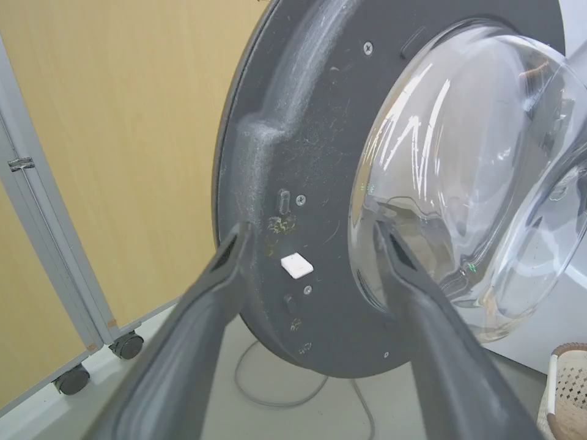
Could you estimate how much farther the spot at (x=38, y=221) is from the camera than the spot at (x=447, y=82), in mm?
363
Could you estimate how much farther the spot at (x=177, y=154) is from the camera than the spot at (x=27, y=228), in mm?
161
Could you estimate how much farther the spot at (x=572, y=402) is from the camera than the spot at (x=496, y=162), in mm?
265
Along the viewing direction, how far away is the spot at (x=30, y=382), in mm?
623
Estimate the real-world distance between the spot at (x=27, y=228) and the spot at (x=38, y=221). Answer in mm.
20
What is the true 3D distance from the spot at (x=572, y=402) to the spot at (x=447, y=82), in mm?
646
